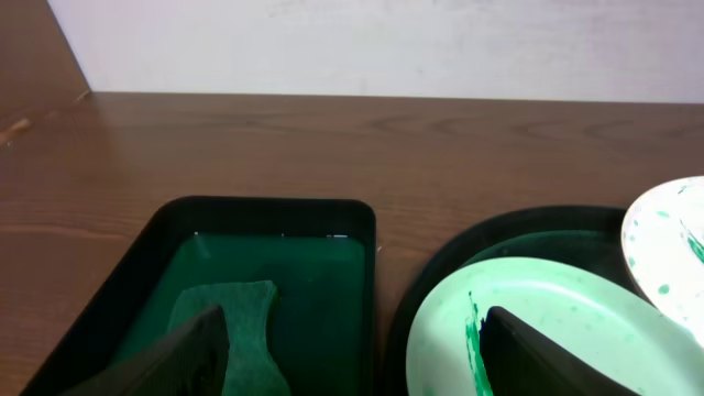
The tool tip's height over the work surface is 15 cm.
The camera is 24 cm above the work surface.
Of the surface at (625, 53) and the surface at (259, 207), the surface at (625, 53) is higher.
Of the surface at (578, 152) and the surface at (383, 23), the surface at (383, 23) is higher.
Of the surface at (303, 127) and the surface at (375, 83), the surface at (375, 83) is higher.
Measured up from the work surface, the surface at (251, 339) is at 3 cm.
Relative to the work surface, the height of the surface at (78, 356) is 2 cm.
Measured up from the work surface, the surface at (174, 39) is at 9 cm.
